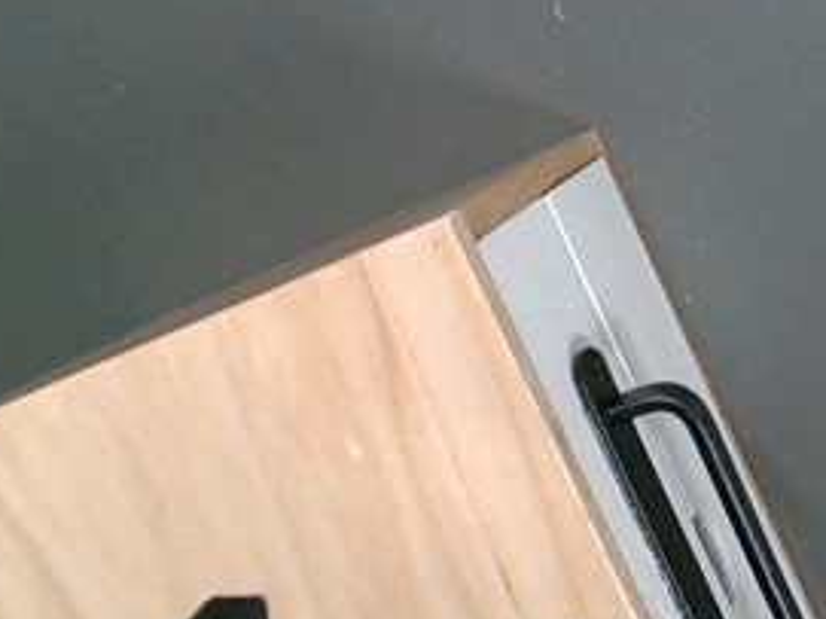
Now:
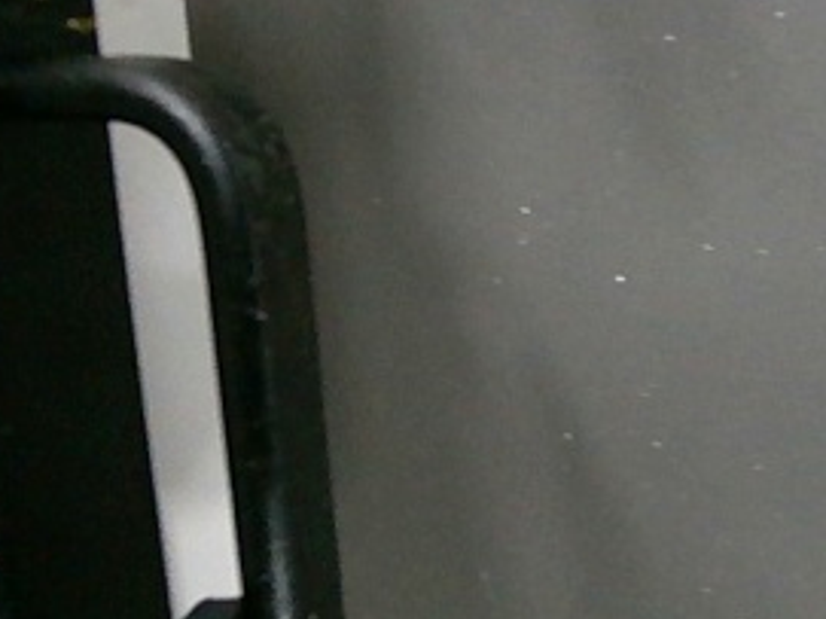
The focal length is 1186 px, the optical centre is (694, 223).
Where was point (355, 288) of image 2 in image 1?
[800, 385]
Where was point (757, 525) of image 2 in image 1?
out of view
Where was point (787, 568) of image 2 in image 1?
out of view
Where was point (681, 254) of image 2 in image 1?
out of view
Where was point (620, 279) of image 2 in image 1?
out of view
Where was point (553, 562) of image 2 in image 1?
out of view
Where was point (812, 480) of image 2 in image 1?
out of view
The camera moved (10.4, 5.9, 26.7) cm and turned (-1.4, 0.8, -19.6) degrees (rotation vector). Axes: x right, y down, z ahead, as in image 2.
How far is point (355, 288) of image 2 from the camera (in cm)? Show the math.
In image 1: (800, 385)
Lens distortion: small
Without the rotation = (800, 385) rotated by (1.4, -0.8, 19.6) degrees = (728, 379)
Parallax in x = 728 − 355 = 373 px
Pixels from centre = 728 − 694 = 34 px
Depth = (focal length × move right − pixels from centre × move ahead) ÷ parallax = (1186 × 10.4 − 34 × 26.7) ÷ 373 = (12334.4 − 907.8) ÷ 373 = 11426.6 ÷ 373 = 30.6 cm
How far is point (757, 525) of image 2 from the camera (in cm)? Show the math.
In image 1: out of view, so can't triangulate
Estimated depth ≈ 29.5 cm
